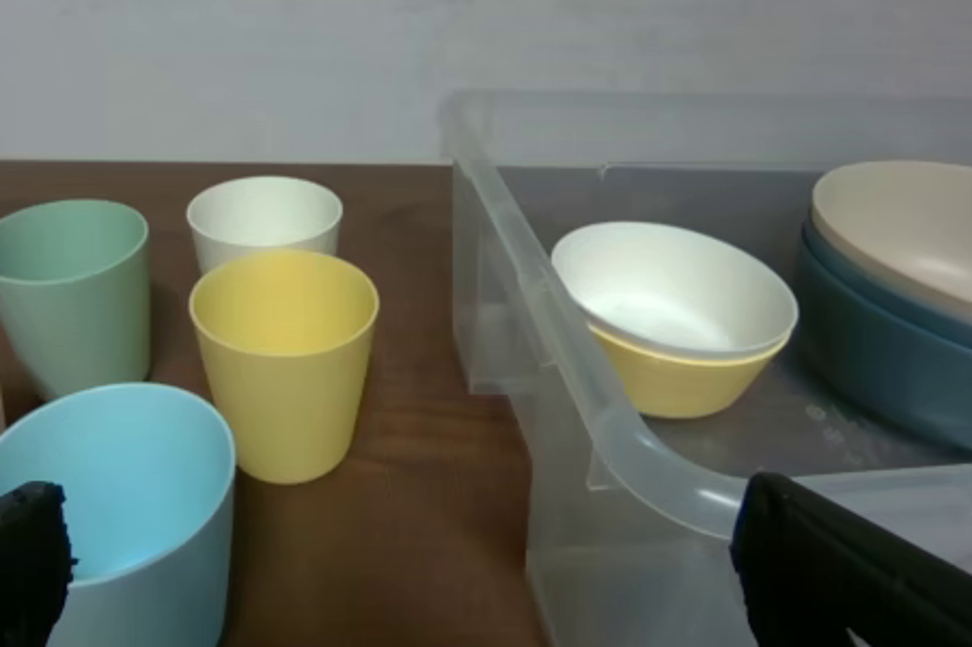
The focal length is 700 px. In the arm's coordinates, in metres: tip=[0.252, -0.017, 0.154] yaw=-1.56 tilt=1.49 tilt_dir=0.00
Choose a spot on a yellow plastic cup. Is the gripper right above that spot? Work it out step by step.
Yellow plastic cup: at (677, 387)
Going straight down, the gripper lands: below the image
Offset right in the image ≈ 0.141 m
Offset up in the image ≈ 0.180 m
Image right, in the arm's axes = (cos(yaw), sin(yaw)) = (cos(-1.56), sin(-1.56)) = (0.011, -1.000)
Image up, in the arm's axes = (-sin(yaw), cos(yaw)) = (1.000, 0.011)
Move = offset right · image right + offset up · image up = 0.141 · (0.011, -1.000) + 0.180 · (1.000, 0.011) = (0.182, -0.139) m
New position = tip + move = (0.252, -0.017) + (0.182, -0.139) = (0.434, -0.156) m
Distance to move = √(0.182² + (-0.139)²) = 0.229 m
Lined up (within 0.02 m)? 0.229 ≥ 0.02, so no
